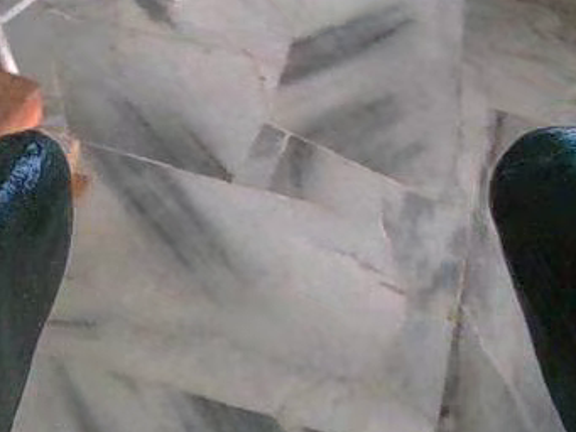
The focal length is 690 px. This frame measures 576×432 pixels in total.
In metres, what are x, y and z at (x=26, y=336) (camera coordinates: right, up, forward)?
(-0.032, -0.015, 0.083)

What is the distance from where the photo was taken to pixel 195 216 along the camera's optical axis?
971mm

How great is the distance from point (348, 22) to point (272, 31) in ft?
0.511

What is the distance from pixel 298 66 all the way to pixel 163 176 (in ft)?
1.114

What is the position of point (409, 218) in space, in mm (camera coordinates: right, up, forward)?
(179, -2, 1050)

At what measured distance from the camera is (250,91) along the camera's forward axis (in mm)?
1126

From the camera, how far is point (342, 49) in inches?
48.50

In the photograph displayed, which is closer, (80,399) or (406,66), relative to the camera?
(80,399)

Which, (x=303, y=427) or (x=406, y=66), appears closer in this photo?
(x=303, y=427)

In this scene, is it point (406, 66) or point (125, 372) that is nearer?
point (125, 372)

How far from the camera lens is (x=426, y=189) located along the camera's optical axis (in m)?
1.089

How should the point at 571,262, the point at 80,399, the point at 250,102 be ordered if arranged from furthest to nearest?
the point at 250,102 > the point at 80,399 > the point at 571,262

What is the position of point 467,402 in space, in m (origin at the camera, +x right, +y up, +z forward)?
(0.223, -0.232, 0.915)

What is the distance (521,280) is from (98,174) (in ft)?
3.050

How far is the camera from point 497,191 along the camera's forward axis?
10.6 centimetres

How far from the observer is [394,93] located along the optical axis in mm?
1194

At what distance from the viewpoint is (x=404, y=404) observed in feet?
2.935

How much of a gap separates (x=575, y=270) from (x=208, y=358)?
813 millimetres

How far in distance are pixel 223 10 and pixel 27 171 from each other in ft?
3.950

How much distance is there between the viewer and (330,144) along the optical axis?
43.24 inches

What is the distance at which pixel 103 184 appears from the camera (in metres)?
0.966

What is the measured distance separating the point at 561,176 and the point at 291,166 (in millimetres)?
969

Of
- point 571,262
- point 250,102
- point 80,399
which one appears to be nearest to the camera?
point 571,262
